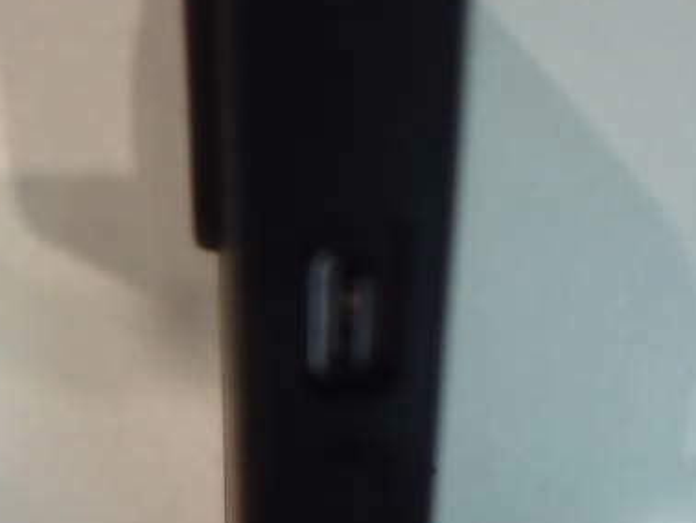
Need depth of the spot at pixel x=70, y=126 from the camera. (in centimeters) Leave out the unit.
12.1
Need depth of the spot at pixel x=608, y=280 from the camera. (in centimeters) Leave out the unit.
11.7
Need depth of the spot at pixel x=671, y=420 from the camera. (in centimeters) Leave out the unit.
12.3
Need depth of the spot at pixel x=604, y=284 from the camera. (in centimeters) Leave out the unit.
11.7
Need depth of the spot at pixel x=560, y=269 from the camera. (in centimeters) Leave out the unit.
11.8
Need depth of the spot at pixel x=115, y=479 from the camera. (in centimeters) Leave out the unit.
14.2
